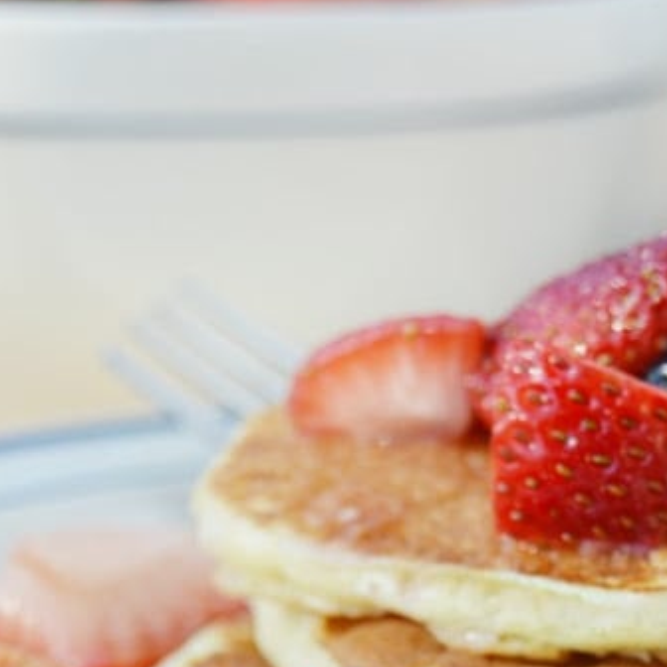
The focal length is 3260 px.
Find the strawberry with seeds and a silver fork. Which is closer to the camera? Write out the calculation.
Strawberry with seeds: at (102, 598), depth ≈ 36.2 cm
Silver fork: at (203, 360), depth ≈ 42.2 cm
Compare the depths: 36.2 < 42.2
Answer: strawberry with seeds
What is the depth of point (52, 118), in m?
0.454
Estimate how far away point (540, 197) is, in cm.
48.7
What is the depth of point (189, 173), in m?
0.459
